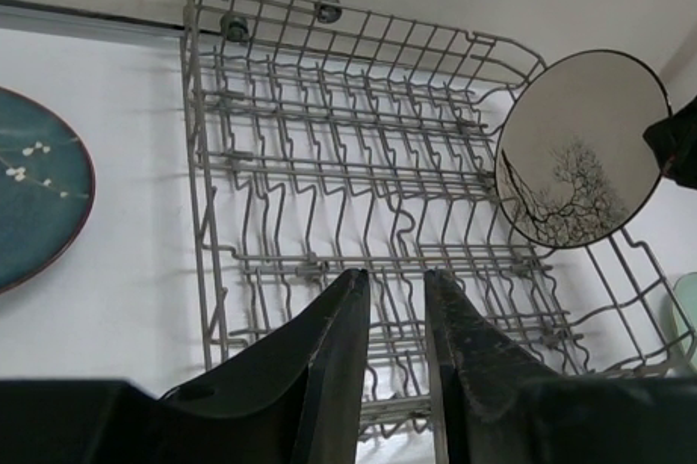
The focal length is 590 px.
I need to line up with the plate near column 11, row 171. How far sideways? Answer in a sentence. Laterally, the plate near column 11, row 171 lies away from the gripper tips by 30.9 centimetres left.
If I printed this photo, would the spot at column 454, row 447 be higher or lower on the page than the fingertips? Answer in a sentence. The spot at column 454, row 447 is lower in the photo.
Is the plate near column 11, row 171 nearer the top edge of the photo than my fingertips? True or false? True.
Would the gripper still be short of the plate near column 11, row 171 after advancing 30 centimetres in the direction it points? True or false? false
